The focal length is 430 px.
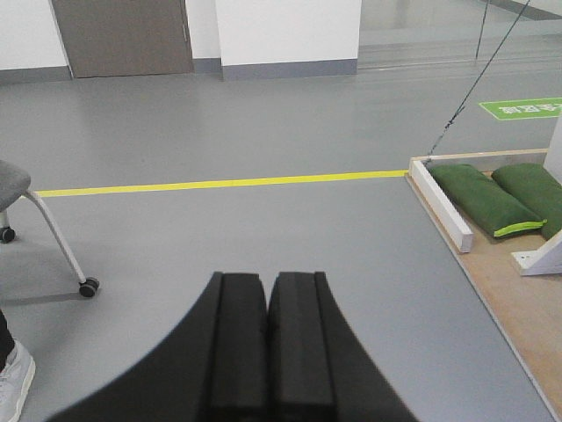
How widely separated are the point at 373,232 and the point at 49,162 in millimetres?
1657

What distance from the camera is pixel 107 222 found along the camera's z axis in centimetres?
173.7

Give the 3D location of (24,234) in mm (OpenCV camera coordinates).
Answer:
(-960, 160, 1705)

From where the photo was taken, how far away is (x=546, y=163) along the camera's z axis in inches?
70.15

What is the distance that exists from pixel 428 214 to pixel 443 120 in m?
0.94

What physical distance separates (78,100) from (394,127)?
2.09m

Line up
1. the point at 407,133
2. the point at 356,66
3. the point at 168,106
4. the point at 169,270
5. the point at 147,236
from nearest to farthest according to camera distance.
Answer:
the point at 169,270 < the point at 147,236 < the point at 407,133 < the point at 168,106 < the point at 356,66

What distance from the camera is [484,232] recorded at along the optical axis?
1.51 meters

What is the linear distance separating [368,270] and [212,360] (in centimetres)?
137.7

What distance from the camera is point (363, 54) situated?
325.6cm

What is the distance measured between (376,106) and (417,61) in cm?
89.9

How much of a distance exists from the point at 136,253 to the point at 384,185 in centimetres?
103.4

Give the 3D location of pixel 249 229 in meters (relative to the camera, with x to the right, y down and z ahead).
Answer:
(-0.078, 0.139, 1.639)

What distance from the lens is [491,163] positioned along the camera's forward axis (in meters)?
1.82

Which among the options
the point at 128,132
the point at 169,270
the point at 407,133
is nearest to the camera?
the point at 169,270

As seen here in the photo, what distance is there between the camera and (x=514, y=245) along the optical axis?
1443mm

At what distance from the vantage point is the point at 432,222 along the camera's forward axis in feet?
5.25

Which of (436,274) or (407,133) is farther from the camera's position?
(407,133)

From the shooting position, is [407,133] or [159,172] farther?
[407,133]

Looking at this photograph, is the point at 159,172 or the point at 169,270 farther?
the point at 159,172

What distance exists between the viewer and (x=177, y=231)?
1.66 m

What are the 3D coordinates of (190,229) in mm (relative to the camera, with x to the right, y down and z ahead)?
(-304, 141, 1663)

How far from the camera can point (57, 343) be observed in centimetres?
124.6
